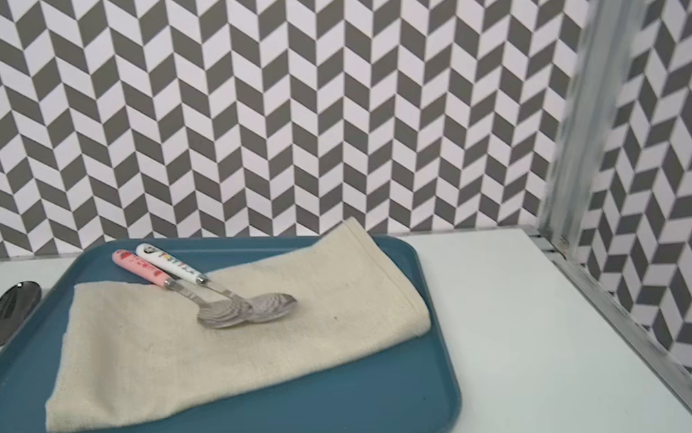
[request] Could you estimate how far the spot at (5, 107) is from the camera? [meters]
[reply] 0.38 m.
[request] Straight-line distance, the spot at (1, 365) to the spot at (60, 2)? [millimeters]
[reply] 268 mm.
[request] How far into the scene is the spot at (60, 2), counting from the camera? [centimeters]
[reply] 36 cm.
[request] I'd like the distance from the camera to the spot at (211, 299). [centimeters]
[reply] 34 cm.
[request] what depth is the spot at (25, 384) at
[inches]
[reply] 11 in.
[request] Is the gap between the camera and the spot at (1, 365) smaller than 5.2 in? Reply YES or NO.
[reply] NO.
